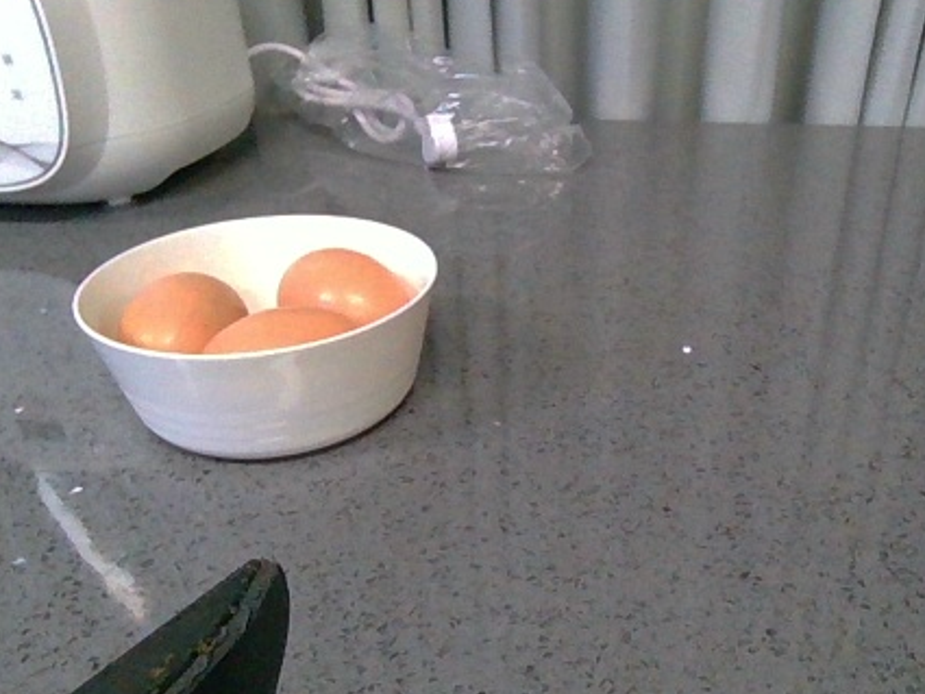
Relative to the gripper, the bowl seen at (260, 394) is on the left.
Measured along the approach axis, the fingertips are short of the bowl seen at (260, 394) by 6 in.
